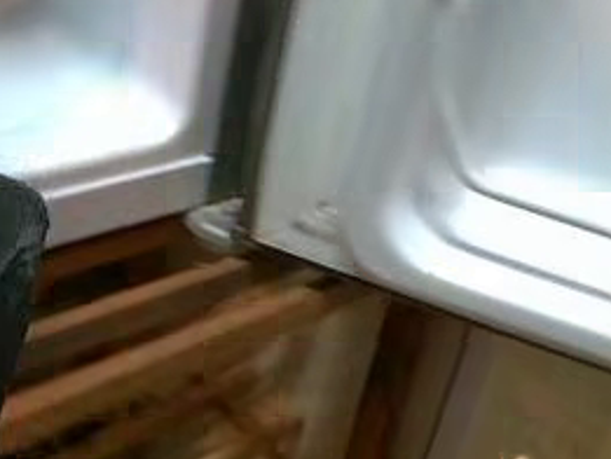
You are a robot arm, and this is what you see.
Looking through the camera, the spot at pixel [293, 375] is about 51.7 cm away.
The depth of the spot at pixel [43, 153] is 32.7 cm.
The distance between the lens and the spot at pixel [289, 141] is 32.4 cm.
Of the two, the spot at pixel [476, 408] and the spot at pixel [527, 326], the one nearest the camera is the spot at pixel [527, 326].
